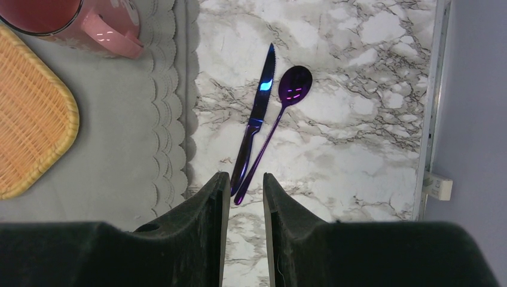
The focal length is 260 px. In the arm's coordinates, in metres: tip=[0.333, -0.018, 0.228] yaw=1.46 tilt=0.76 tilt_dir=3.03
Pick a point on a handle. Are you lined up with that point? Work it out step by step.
Handle: at (124, 45)
Going straight down, the gripper lands at: (252, 140)
Offset right in the image ~ -0.119 m
Offset up in the image ~ 0.102 m
Image right, in the arm's axes = (cos(yaw), sin(yaw)) = (cos(1.46), sin(1.46)) = (0.111, 0.994)
Image up, in the arm's axes = (-sin(yaw), cos(yaw)) = (-0.994, 0.111)
Move = offset right * image right + offset up * image up = -0.119 * (0.111, 0.994) + 0.102 * (-0.994, 0.111) = (-0.115, -0.107) m
Goal = tip + move = (0.333, -0.018) + (-0.115, -0.107) = (0.218, -0.125) m
Distance to move = sqrt((-0.115)**2 + (-0.107)**2) = 0.157 m
Lined up (within 0.02 m)? 0.157 >= 0.02, so no
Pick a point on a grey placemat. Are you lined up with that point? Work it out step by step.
Grey placemat: at (115, 182)
Going straight down, the gripper lands at: (252, 140)
Offset right in the image ~ -0.192 m
Offset up in the image ~ -0.056 m
Image right, in the arm's axes = (cos(yaw), sin(yaw)) = (cos(1.46), sin(1.46)) = (0.111, 0.994)
Image up, in the arm's axes = (-sin(yaw), cos(yaw)) = (-0.994, 0.111)
Move = offset right * image right + offset up * image up = -0.192 * (0.111, 0.994) + (-0.056) * (-0.994, 0.111) = (0.034, -0.197) m
Goal = tip + move = (0.333, -0.018) + (0.034, -0.197) = (0.367, -0.215) m
Distance to move = sqrt(0.034**2 + (-0.197)**2) = 0.200 m
Lined up (within 0.02 m)? 0.200 >= 0.02, so no
